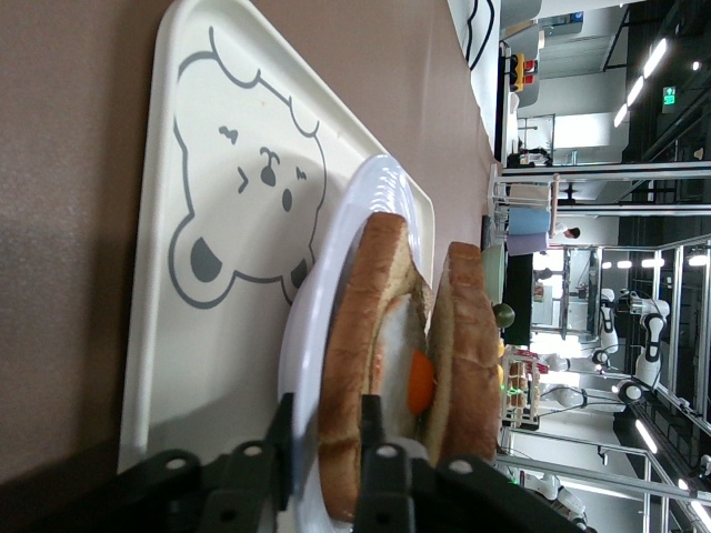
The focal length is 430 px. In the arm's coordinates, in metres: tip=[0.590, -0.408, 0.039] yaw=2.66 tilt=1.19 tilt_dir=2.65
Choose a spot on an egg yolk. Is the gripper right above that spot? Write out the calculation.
Egg yolk: pixel (420, 389)
Going straight down, the gripper lands at: (241, 417)
Gap right in the picture ≈ 0.032 m
Gap up in the picture ≈ 0.009 m
Picture right, in the arm's axes = (cos(yaw), sin(yaw)) = (cos(2.66), sin(2.66)) = (-0.886, 0.463)
Picture up, in the arm's axes = (-sin(yaw), cos(yaw)) = (-0.463, -0.886)
Move = gap right · picture right + gap up · picture up = 0.032 · (-0.886, 0.463) + 0.009 · (-0.463, -0.886) = (-0.033, 0.007) m
Target = tip + move = (0.590, -0.408) + (-0.033, 0.007) = (0.557, -0.401) m
Length of the move = √((-0.033)² + 0.007²) = 0.034 m
Lined up (within 0.02 m)? 0.034 ≥ 0.02, so no
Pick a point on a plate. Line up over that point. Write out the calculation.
Plate: pixel (379, 188)
Going straight down, the gripper lands at: (241, 417)
Gap right in the picture ≈ 0.070 m
Gap up in the picture ≈ 0.097 m
Picture right, in the arm's axes = (cos(yaw), sin(yaw)) = (cos(2.66), sin(2.66)) = (-0.886, 0.463)
Picture up, in the arm's axes = (-sin(yaw), cos(yaw)) = (-0.463, -0.886)
Move = gap right · picture right + gap up · picture up = 0.070 · (-0.886, 0.463) + 0.097 · (-0.463, -0.886) = (-0.107, -0.054) m
Target = tip + move = (0.590, -0.408) + (-0.107, -0.054) = (0.483, -0.462) m
Length of the move = √((-0.107)² + (-0.054)²) = 0.120 m
Lined up already (within 0.02 m)? 0.120 ≥ 0.02, so no
